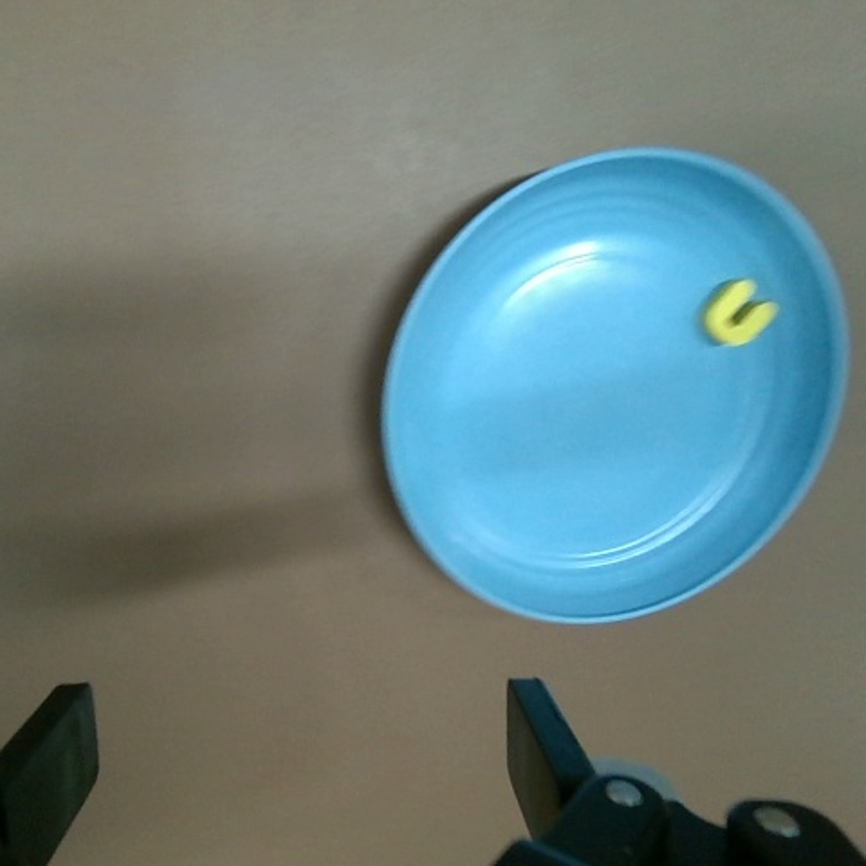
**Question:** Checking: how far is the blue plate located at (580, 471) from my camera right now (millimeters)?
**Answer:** 312 millimeters

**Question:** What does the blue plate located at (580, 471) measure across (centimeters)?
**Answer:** 19.8 centimeters

